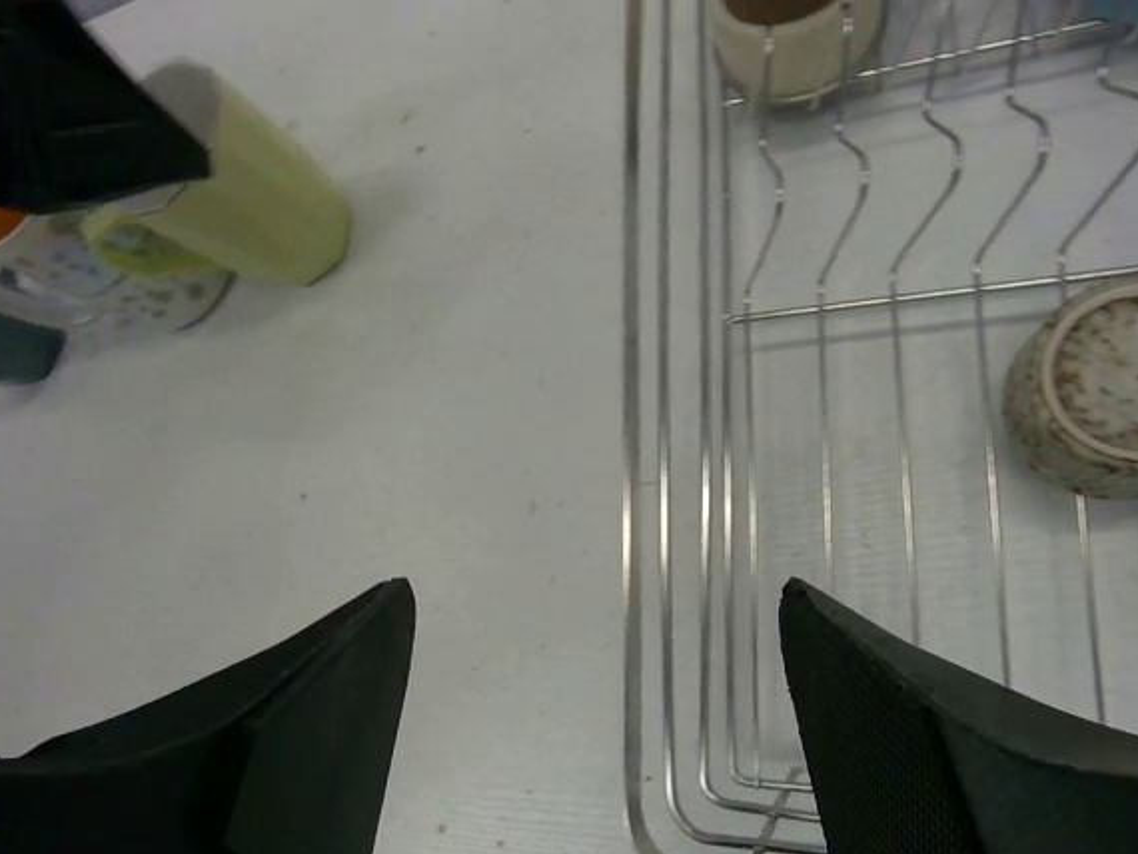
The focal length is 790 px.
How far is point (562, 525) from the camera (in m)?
0.38
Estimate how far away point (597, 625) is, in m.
0.36
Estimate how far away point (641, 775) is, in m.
0.34
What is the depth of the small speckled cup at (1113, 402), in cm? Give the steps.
Physical span ≈ 7.0 cm
Endpoints: (1113, 284), (1113, 497)
Apparent span = 497 - 284 = 213 px
Distance from the camera = focal length × physical span / apparent span = 790 × 7.0 / 213 = 26.0 cm
